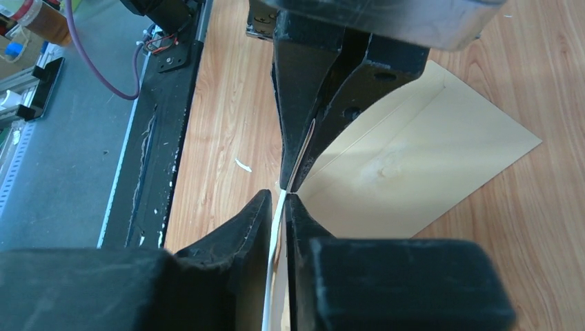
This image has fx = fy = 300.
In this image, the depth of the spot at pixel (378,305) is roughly 3.0 centimetres.
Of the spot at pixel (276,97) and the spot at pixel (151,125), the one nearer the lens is the spot at pixel (276,97).
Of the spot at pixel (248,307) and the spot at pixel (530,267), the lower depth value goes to the spot at pixel (248,307).
